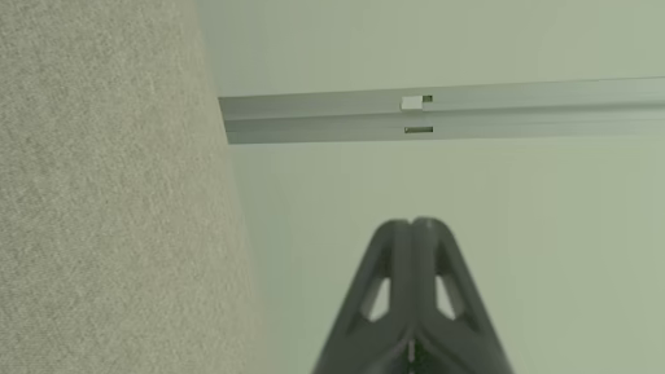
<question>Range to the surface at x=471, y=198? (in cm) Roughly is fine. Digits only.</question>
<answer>74</answer>
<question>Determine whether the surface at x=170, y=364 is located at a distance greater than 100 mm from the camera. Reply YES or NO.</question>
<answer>YES</answer>
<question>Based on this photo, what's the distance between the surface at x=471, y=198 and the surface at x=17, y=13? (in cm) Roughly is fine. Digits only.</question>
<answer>59</answer>
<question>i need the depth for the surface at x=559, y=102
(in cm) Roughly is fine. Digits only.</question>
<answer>67</answer>
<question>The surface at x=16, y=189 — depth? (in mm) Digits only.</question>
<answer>208</answer>
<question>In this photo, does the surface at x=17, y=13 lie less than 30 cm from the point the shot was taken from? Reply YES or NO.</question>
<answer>YES</answer>
